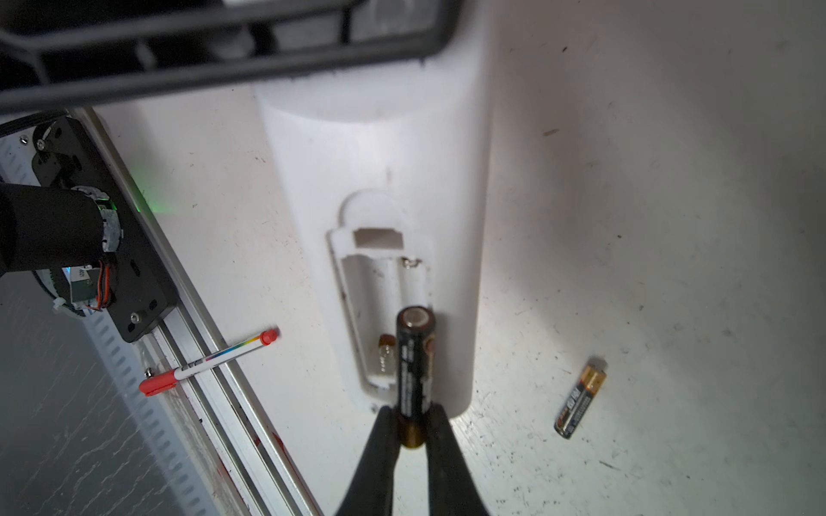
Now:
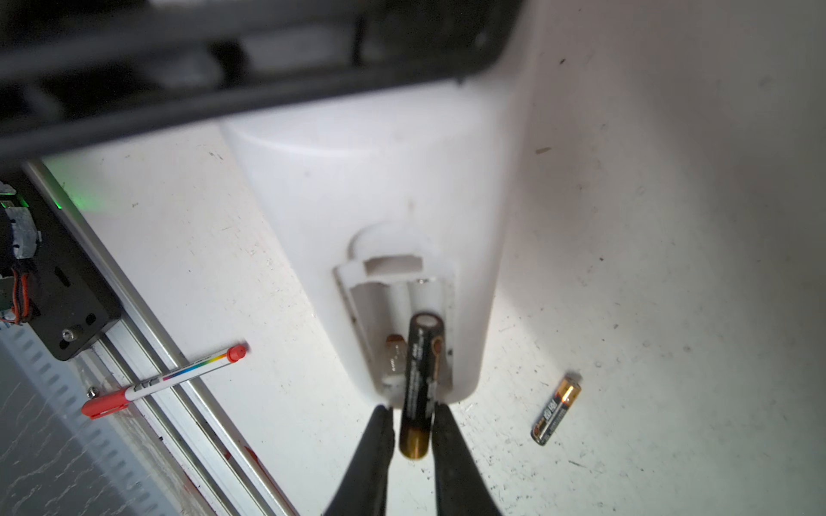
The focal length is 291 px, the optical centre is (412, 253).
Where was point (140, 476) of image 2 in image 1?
[181, 456]
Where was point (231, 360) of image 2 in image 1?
[264, 343]
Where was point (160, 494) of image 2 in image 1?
[196, 476]
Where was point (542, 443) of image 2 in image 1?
[567, 435]
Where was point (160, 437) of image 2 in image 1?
[200, 420]
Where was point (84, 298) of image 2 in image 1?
[150, 286]
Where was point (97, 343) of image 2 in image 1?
[156, 329]
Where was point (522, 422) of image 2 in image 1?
[545, 413]
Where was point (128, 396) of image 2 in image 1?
[176, 375]
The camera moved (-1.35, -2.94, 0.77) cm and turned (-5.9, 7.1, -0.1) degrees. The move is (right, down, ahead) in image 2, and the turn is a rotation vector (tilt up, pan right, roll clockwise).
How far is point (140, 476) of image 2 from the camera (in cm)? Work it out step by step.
Match in image 1: (181, 456)
Lens distortion: small, but non-square pixels can throw off triangulation
Depth by eye ≈ 24.7 cm
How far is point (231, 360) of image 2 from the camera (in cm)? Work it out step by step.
Match in image 1: (264, 343)
Lens distortion: small
Corrected for the turn = (264, 343) rotated by (5.9, -7.1, 0.1) degrees = (220, 316)
Parallax in y = 316 - 360 = -44 px
Pixels from centre = 316 - 253 = 63 px
Depth = (focal length × move down - pixels from centre × move ahead) / parallax = (291 × (-2.94) - 63 × 0.77) / (-44) = (-855.54 - 48.51) / (-44) = -904.05 / (-44) = 20.5 cm
